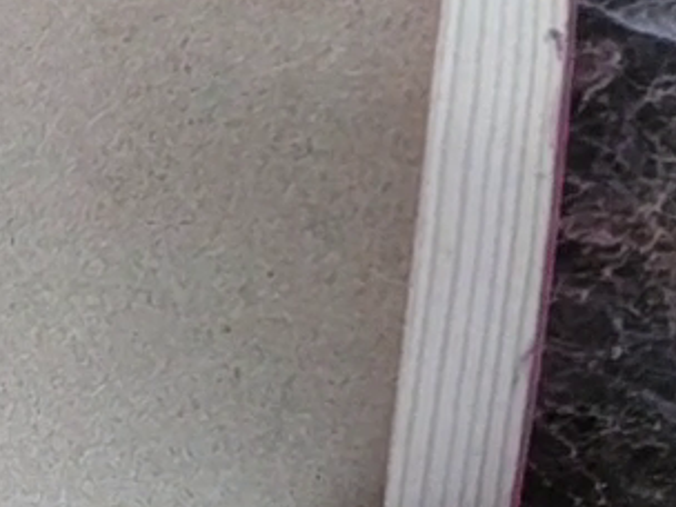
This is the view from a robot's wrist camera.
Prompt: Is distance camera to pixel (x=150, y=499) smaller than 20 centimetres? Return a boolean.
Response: true

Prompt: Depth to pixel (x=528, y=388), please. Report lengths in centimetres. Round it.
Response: 9

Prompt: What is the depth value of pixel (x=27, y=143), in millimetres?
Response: 120

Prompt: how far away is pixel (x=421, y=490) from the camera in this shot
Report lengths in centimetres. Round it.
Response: 9

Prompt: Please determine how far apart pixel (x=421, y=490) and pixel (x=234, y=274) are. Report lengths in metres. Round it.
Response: 0.04

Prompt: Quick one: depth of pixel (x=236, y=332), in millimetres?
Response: 106

